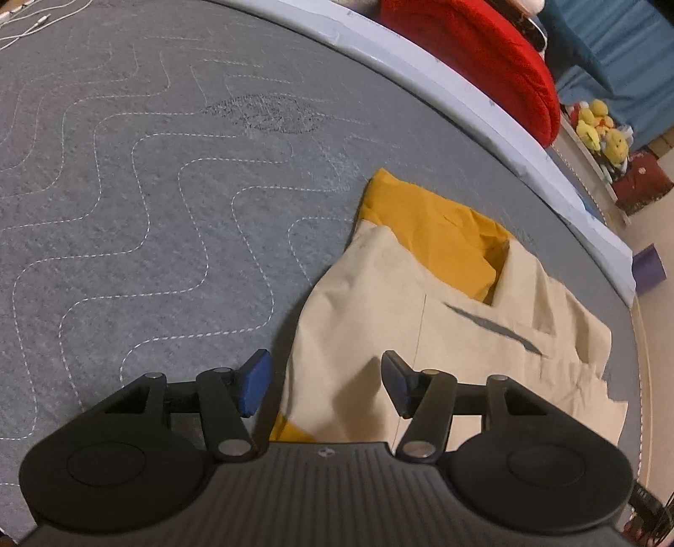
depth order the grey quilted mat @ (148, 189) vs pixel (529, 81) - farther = pixel (529, 81)
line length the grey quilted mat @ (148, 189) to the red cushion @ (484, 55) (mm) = 767
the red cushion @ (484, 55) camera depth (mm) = 532
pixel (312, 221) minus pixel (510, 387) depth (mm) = 191
